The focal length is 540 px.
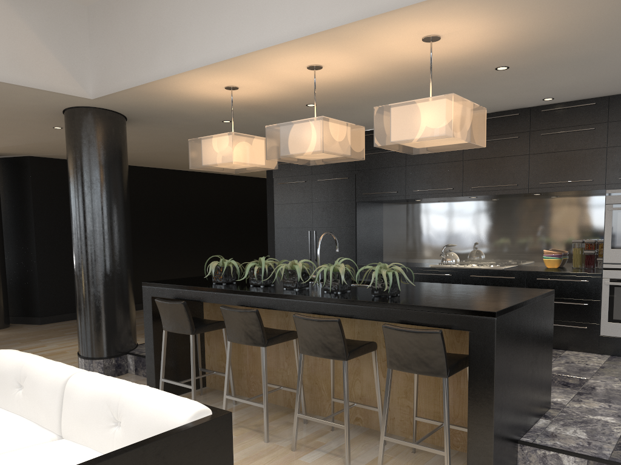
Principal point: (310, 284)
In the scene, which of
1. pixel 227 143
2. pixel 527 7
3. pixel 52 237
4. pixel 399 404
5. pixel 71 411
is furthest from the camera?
pixel 52 237

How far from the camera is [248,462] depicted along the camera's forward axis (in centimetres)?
349

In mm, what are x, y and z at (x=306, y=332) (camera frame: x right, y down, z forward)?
(-26, 320, 3491)

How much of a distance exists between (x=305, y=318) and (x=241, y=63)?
1985 mm

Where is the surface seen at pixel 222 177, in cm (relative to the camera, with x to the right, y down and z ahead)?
(-193, -235, 1178)

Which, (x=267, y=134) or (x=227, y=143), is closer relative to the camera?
(x=267, y=134)

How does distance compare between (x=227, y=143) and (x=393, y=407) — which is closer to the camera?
(x=393, y=407)

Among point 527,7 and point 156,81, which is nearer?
point 527,7

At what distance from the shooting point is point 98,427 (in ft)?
8.22

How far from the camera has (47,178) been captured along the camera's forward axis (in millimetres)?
8771

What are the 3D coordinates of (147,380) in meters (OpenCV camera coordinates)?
(-1.46, 0.87, 4.79)

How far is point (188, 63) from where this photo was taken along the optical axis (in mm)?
4099

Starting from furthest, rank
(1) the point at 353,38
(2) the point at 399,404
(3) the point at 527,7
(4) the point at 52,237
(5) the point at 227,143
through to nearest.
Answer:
(4) the point at 52,237 > (5) the point at 227,143 > (2) the point at 399,404 > (1) the point at 353,38 > (3) the point at 527,7

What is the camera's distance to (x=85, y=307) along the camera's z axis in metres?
5.46

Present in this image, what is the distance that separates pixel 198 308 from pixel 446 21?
3.20 meters

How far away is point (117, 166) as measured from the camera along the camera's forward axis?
5.53 m

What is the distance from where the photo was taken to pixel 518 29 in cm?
335

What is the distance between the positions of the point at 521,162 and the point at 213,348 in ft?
12.1

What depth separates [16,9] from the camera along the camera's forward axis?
4390 millimetres

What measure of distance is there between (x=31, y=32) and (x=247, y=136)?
204cm

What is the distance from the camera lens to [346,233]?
7058mm

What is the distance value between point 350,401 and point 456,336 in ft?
3.42

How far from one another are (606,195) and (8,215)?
8.59 metres
